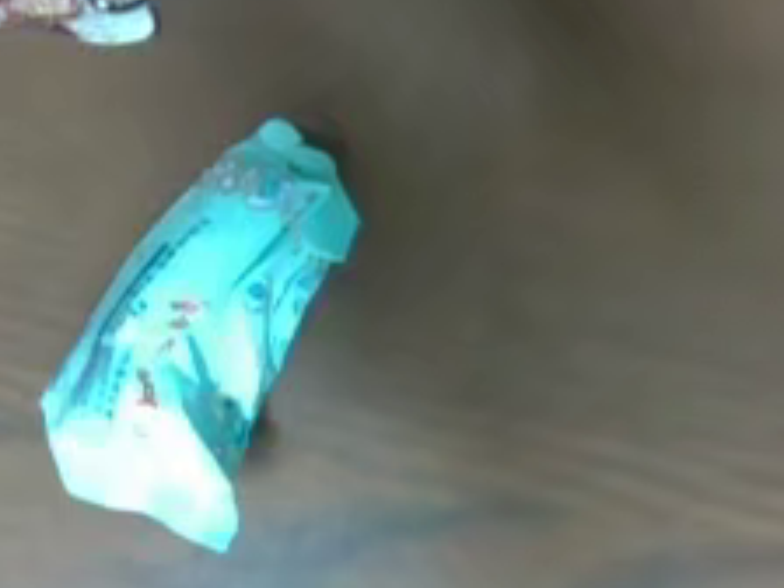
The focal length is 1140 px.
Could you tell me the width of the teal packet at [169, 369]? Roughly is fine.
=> 5 centimetres
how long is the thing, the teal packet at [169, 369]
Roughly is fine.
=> 13 centimetres
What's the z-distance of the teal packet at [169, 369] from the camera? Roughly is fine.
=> 29 centimetres
